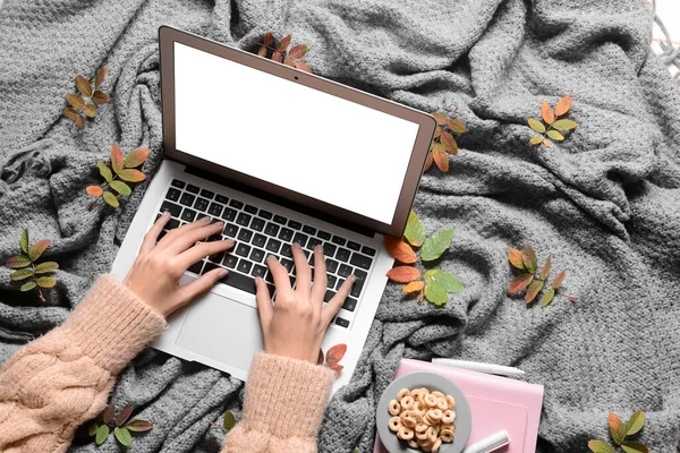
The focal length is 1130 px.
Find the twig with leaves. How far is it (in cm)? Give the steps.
Location: (428, 253)
Edges: (408, 216), (442, 306)
Span in pixels = √((442 − 408)² + (306 − 216)²) = 96 px
Actual span ≈ 11.9 cm
Depth = focal length × actual span ÷ span in pixels = 1130 × 11.9 ÷ 96 = 140.1 cm
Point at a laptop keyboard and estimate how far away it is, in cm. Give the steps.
Location: (265, 242)
Edges: (161, 204), (365, 281)
Span in pixels = √((365 − 161)² + (281 − 204)²) = 218 px
Actual span ≈ 27.1 cm
Depth = focal length × actual span ÷ span in pixels = 1130 × 27.1 ÷ 218 = 140.5 cm
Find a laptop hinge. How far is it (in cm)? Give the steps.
Location: (280, 201)
Edges: (185, 167), (373, 234)
Span in pixels = √((373 − 185)² + (234 − 167)²) = 200 px
Actual span ≈ 25.0 cm
Depth = focal length × actual span ÷ span in pixels = 1130 × 25.0 ÷ 200 = 141.2 cm
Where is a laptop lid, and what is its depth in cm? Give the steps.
Location: (290, 133)
Edges: (161, 78), (417, 185)
Span in pixels = √((417 − 161)² + (185 − 78)²) = 277 px
Actual span ≈ 32.0 cm
Depth = focal length × actual span ÷ span in pixels = 1130 × 32.0 ÷ 277 = 130.5 cm
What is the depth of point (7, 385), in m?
1.316
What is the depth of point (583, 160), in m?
1.435
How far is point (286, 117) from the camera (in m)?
1.293
